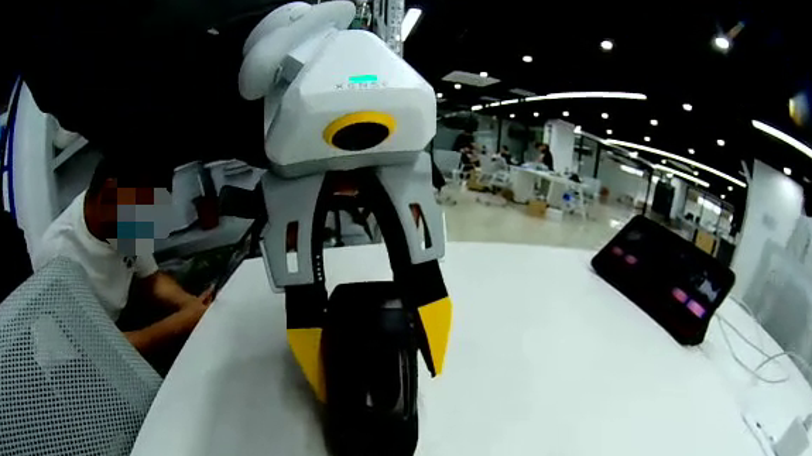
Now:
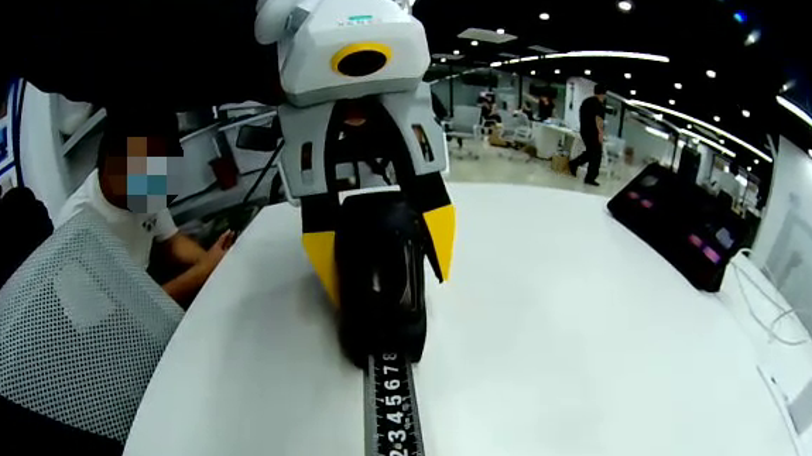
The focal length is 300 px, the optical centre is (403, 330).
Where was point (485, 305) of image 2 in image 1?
[474, 392]
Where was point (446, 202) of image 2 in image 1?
[443, 295]
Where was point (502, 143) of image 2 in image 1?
[479, 187]
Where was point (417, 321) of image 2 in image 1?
[409, 424]
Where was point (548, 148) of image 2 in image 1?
[525, 193]
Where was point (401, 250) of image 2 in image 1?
[396, 359]
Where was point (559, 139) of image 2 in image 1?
[536, 182]
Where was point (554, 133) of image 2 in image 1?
[531, 177]
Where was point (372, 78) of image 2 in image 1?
[370, 151]
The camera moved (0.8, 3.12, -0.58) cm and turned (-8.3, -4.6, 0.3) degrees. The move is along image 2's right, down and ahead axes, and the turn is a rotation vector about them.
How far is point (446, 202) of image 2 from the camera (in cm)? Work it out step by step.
Match in image 1: (443, 295)
Lens distortion: too large to triangulate
Estimated depth ≈ 16.9 cm
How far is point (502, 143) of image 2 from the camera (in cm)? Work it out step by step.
Match in image 1: (479, 187)
Lens distortion: too large to triangulate
Estimated depth ≈ 369.9 cm
